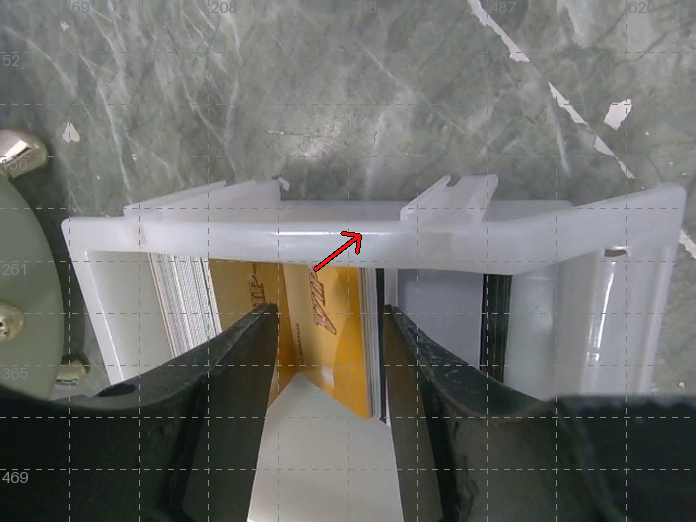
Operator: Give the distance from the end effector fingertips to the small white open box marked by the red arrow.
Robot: Distance from the fingertips to the small white open box marked by the red arrow: 0.06 metres.
